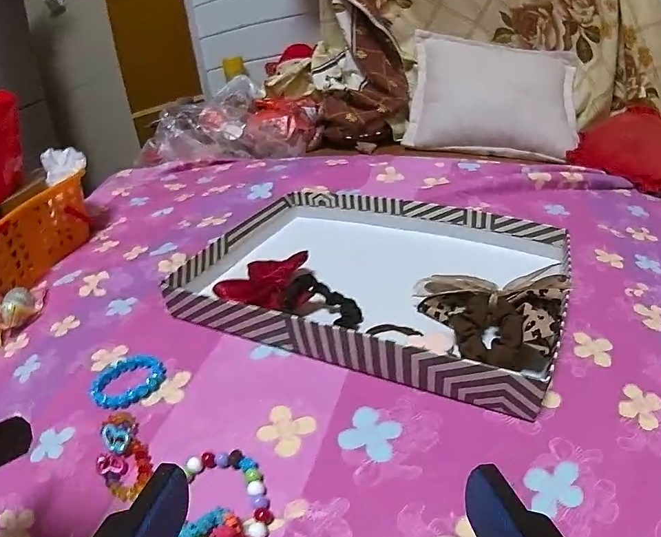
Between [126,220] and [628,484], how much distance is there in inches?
29.66

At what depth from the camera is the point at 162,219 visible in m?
0.64

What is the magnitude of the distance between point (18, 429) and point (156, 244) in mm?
437

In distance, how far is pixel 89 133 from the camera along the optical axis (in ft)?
5.03

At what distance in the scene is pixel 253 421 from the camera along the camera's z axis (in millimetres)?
262

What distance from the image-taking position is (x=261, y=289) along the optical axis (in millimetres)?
357

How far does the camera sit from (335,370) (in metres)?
0.30

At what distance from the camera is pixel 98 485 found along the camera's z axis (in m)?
0.22

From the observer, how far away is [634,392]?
23.8cm

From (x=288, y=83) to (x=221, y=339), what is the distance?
0.95m

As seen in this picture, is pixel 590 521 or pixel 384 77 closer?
pixel 590 521

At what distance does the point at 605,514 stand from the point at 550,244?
282mm

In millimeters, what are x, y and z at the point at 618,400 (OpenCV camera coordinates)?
(201, 79, 235)

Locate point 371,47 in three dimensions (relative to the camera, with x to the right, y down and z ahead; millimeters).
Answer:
(103, -567, 970)

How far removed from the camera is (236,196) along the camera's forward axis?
66.1 centimetres

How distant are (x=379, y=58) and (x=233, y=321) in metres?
0.89

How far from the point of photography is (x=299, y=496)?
209mm

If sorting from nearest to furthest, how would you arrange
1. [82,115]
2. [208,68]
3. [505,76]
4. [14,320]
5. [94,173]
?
1. [14,320]
2. [505,76]
3. [208,68]
4. [82,115]
5. [94,173]

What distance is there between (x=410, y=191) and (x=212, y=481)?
0.47 meters

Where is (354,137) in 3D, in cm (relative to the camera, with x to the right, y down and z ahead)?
(5.8, -31.4, 97.7)

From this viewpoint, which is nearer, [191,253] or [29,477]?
[29,477]

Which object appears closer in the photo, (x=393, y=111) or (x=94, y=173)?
(x=393, y=111)

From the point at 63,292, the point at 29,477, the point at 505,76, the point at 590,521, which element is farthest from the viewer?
the point at 505,76
